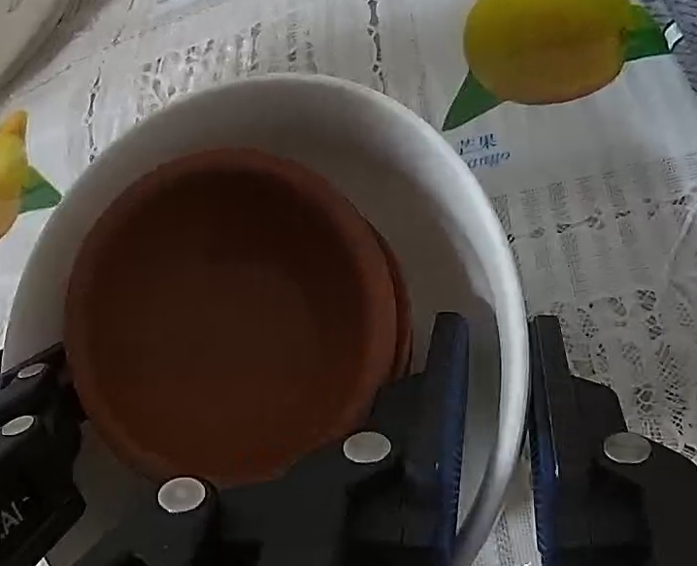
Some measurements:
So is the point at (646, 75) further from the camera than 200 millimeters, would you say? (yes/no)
No
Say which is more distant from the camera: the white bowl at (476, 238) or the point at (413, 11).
The point at (413, 11).
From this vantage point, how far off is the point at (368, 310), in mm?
About 115 millimeters.
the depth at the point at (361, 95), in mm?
It's about 112 millimeters away.
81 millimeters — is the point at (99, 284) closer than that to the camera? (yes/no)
No
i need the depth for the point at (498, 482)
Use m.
The camera is 0.08 meters from the point at (498, 482).
